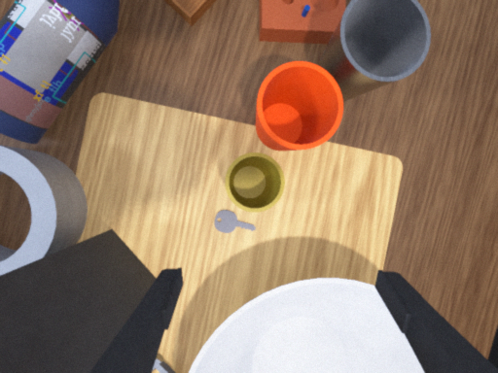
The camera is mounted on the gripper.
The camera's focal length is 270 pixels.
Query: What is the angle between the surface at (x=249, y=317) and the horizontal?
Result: 50 deg
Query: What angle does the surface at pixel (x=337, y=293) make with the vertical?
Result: 41 deg
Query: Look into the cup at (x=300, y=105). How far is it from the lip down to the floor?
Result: 0.071 m
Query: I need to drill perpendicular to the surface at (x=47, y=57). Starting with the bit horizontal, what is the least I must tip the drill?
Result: 49 deg
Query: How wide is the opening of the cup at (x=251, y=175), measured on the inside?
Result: 0.042 m
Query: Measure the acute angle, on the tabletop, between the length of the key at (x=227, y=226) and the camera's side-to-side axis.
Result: 15 deg
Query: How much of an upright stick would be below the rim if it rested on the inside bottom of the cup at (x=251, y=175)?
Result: 0.047 m
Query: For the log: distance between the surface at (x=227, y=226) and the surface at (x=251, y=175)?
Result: 0.056 m
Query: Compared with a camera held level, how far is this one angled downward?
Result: 85 deg
